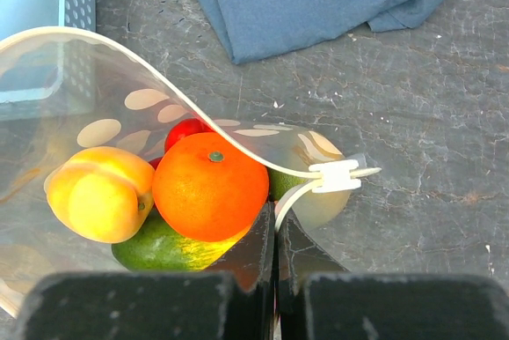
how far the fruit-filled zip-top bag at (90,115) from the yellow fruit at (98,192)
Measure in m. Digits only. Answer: 0.046
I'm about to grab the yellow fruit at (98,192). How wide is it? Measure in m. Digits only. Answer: 0.059
